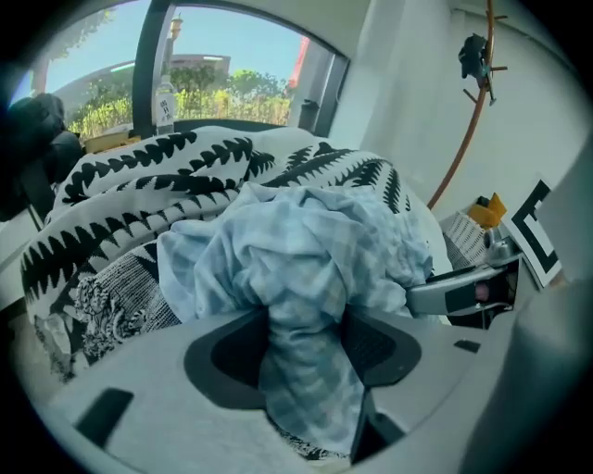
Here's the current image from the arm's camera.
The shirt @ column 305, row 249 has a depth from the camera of 7.7 centimetres.
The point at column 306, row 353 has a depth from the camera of 7.2 centimetres.
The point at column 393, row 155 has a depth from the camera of 88.7 centimetres.
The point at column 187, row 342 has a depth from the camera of 3.9 centimetres.
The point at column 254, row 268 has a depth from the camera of 7.7 centimetres.
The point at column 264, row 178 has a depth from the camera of 20.5 centimetres.
